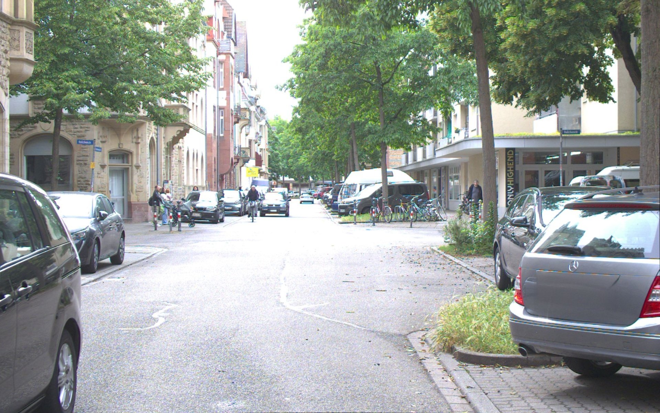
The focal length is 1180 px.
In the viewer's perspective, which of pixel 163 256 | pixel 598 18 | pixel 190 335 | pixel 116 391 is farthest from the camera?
pixel 598 18

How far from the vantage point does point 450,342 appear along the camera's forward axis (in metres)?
10.6

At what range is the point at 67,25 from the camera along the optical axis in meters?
38.5

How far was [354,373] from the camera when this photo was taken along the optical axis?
31.0 ft

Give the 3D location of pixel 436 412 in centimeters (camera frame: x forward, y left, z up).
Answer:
(794, -73, -141)

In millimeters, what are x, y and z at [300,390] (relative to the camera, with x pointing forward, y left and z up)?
(8861, 207, -1401)

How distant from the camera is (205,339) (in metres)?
11.7

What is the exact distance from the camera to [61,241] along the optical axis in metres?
7.51

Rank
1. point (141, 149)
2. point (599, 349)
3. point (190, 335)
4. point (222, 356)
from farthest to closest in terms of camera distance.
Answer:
point (141, 149)
point (190, 335)
point (222, 356)
point (599, 349)

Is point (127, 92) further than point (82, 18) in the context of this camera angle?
Yes

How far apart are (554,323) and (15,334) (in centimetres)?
374

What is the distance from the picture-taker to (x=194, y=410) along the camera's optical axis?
799 centimetres

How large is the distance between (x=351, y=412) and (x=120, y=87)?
35.6 m

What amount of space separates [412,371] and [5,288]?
186 inches

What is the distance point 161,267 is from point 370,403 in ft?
47.6

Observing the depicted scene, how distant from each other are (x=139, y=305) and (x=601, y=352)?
8.66 meters

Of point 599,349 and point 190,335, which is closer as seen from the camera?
point 599,349

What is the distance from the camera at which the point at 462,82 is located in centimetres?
5166

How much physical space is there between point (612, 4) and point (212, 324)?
23338 mm

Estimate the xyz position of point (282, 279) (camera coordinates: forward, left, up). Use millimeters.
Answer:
(19103, 734, -1238)

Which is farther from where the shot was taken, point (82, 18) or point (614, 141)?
point (614, 141)

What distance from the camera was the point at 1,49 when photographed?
86.1 ft

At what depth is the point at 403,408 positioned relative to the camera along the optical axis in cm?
803
